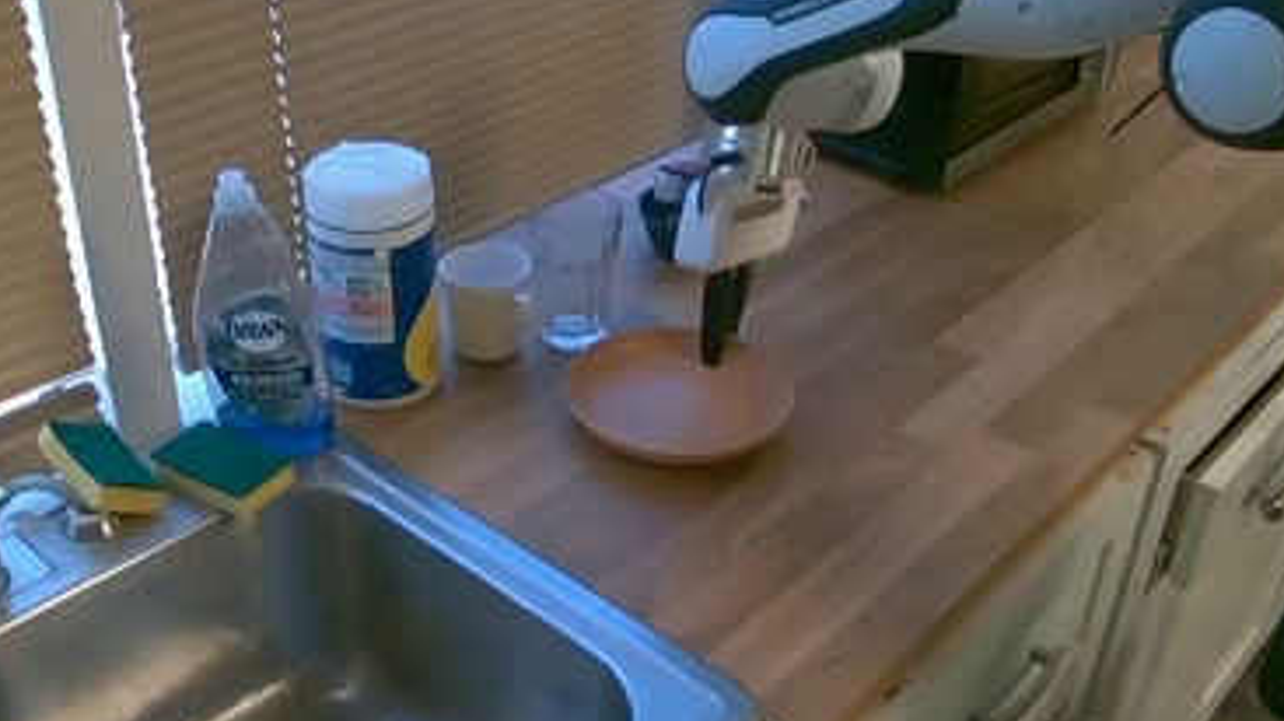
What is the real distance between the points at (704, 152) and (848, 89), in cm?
16.2
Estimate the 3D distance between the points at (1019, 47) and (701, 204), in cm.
29.6
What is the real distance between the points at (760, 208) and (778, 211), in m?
0.040
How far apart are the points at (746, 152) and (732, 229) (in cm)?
6.6
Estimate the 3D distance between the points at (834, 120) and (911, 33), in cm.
16.8
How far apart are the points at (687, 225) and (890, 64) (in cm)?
20.2
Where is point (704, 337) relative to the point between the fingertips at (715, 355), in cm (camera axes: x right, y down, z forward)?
-1.3, -1.6, -2.0
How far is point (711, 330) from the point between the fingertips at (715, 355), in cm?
3.5
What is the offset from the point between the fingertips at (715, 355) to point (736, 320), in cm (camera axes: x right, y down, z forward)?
1.8, -3.2, -0.4
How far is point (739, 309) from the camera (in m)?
1.263
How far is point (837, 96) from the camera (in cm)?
107.8
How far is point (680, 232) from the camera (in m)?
1.162
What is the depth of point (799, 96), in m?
1.061
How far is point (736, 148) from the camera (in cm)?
118.3
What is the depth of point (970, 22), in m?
0.917
